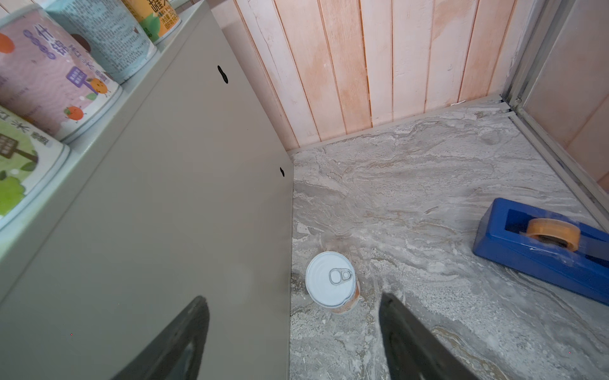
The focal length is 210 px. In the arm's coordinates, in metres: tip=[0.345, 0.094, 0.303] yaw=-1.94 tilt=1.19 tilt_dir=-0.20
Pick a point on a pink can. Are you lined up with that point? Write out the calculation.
Pink can: pixel (58, 89)
Spot straight below the gripper: (367, 350)
Gap right in the image ≈ -0.133 m
Gap up in the image ≈ 0.123 m
Image right, in the arm's axes = (cos(yaw), sin(yaw)) = (cos(-1.94), sin(-1.94)) = (-0.361, -0.933)
Image up, in the arm's axes = (-sin(yaw), cos(yaw)) = (0.933, -0.361)
Move = gap right · image right + gap up · image up = -0.133 · (-0.361, -0.933) + 0.123 · (0.933, -0.361) = (0.163, 0.080) m
Target = tip + move = (0.345, 0.094) + (0.163, 0.080) = (0.508, 0.174) m
Distance to move = √(0.163² + 0.080²) = 0.182 m
Lined up (within 0.02 m)? 0.182 ≥ 0.02, so no
